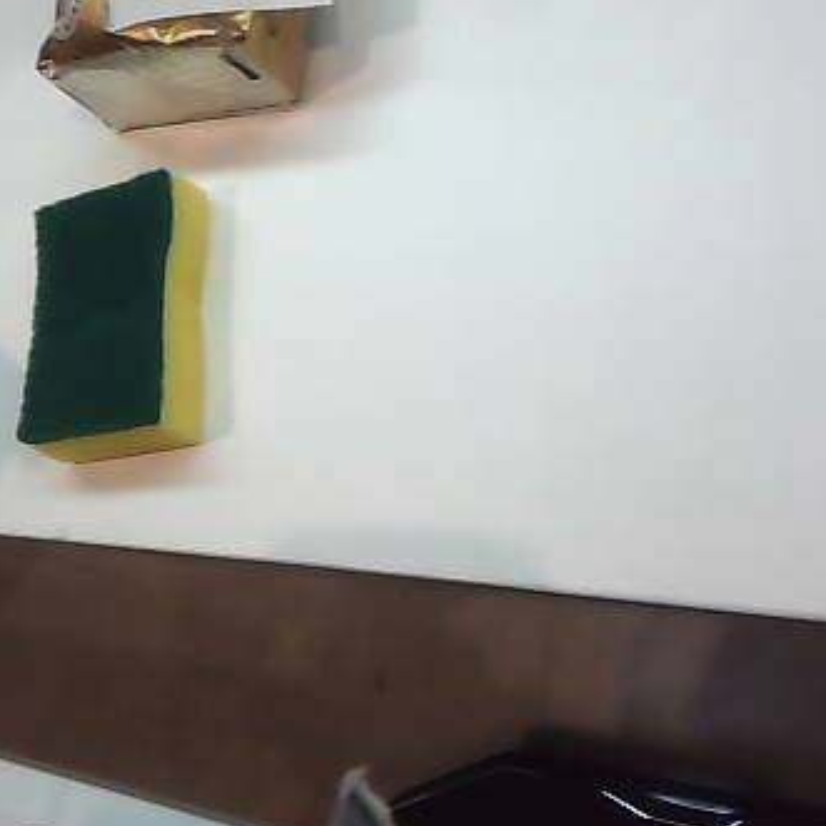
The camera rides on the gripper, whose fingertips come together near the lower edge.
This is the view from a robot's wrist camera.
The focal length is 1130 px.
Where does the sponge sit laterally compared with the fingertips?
Close to 4.6 cm left.

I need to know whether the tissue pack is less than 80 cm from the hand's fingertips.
yes

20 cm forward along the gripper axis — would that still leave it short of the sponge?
yes

